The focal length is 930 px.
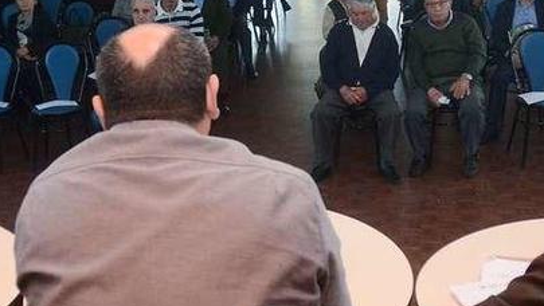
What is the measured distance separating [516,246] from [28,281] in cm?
135

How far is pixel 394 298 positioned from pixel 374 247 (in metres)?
0.30

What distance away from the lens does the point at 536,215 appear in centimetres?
489

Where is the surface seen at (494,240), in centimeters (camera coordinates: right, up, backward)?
(56, -22, -238)

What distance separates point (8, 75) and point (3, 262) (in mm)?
3935

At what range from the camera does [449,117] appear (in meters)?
6.79

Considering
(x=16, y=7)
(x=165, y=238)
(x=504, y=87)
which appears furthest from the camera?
(x=16, y=7)

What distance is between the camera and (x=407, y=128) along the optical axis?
18.7 feet

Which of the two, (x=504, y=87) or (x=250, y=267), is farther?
(x=504, y=87)

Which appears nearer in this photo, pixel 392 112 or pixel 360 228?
pixel 360 228

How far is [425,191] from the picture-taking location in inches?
209

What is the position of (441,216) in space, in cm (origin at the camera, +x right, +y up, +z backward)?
(88, -33, -492)

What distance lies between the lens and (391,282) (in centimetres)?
217

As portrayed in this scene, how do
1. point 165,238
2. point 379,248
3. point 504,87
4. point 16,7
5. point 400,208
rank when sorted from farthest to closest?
point 16,7, point 504,87, point 400,208, point 379,248, point 165,238

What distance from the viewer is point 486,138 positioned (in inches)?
243

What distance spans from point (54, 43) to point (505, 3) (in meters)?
3.14

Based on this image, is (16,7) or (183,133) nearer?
(183,133)

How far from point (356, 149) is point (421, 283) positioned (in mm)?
4026

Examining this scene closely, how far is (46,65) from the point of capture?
5.99m

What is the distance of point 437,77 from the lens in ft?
19.3

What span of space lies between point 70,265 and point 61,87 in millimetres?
4817

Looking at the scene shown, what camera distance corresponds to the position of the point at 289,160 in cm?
599

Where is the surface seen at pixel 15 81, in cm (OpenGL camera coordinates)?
(-169, 47, -608)
